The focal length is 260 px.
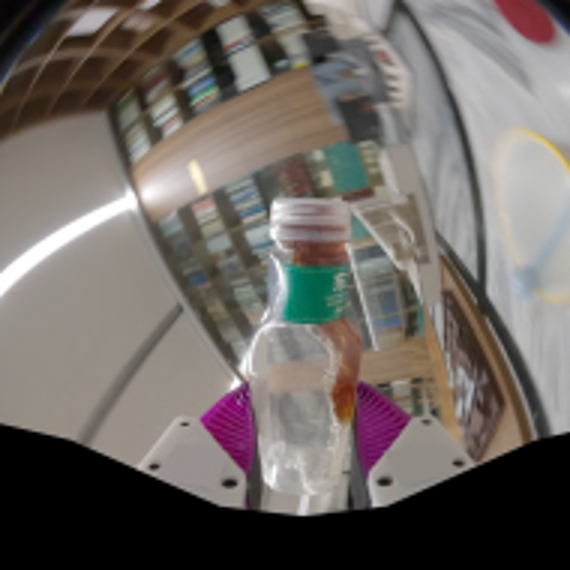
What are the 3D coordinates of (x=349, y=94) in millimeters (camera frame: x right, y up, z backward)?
(150, 469, -505)

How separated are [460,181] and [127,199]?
322.0cm

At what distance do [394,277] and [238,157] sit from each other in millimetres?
1889

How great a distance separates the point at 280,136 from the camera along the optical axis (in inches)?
78.19

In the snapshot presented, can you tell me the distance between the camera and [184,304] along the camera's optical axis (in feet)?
10.29

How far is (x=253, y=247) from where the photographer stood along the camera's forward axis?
2621 mm

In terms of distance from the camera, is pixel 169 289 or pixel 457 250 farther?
pixel 169 289

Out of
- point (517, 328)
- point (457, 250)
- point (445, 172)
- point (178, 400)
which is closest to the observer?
point (517, 328)

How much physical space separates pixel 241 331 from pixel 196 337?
2.101ft

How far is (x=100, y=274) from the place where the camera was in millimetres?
2236

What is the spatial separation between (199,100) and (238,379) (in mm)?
3599

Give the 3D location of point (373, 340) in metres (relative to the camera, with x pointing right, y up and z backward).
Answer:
(1.026, -0.655, -2.906)

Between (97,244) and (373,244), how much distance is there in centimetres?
283.3

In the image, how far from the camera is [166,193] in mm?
2498

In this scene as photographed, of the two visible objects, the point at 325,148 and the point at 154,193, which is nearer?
the point at 325,148

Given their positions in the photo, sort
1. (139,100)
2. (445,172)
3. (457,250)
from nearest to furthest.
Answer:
1. (445,172)
2. (457,250)
3. (139,100)

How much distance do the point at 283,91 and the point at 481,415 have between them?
2.39 metres

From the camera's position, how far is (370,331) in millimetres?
2846

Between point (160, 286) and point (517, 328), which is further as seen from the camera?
point (160, 286)

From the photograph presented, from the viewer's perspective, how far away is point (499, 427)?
0.986 ft

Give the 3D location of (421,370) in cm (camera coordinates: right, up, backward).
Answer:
(176.0, -113.5, -296.7)

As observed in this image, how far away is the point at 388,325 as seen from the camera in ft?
9.06

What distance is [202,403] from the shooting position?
313.2 cm
